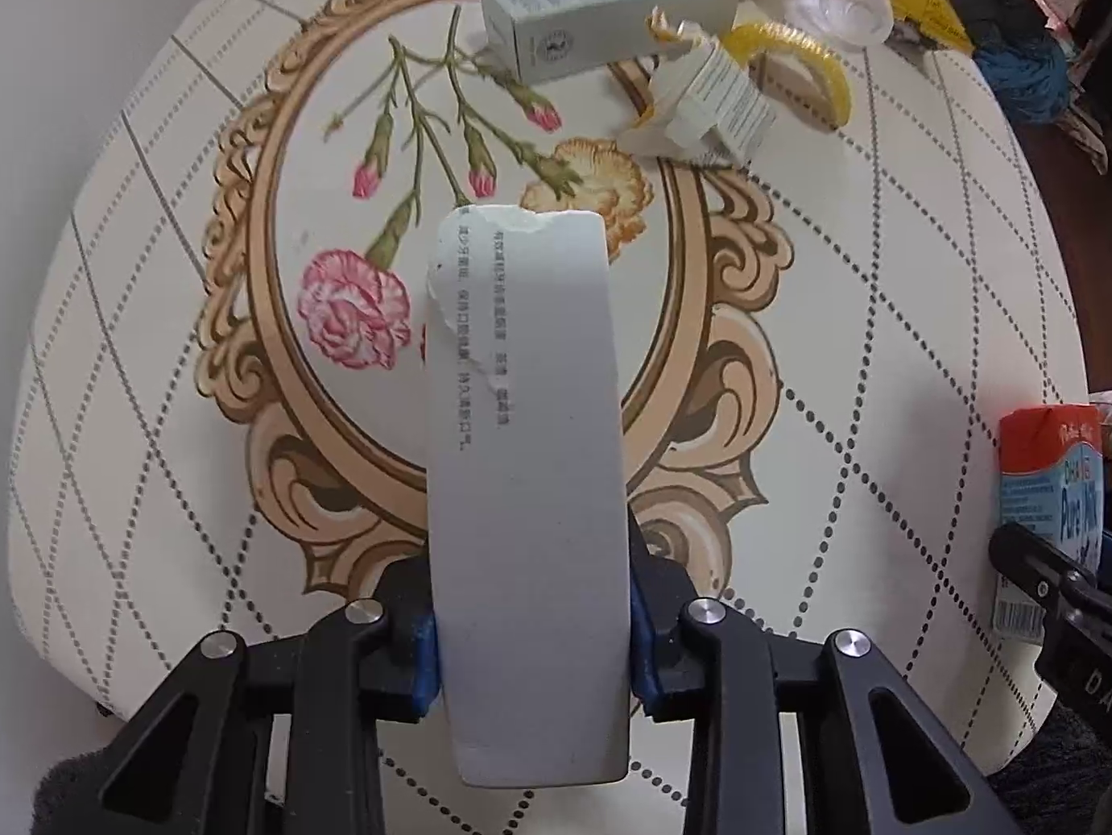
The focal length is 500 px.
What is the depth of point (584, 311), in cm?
8.8
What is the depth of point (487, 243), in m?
0.09
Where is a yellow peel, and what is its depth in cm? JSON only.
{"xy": [828, 71], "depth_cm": 14.8}
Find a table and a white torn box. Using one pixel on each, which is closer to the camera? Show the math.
Table: at (126, 342), depth ≈ 15.3 cm
White torn box: at (525, 487), depth ≈ 8.3 cm
Depths: 8.3 < 15.3
Closer to the camera: white torn box
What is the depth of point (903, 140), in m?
0.16
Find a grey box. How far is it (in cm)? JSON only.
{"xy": [609, 15], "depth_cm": 14.7}
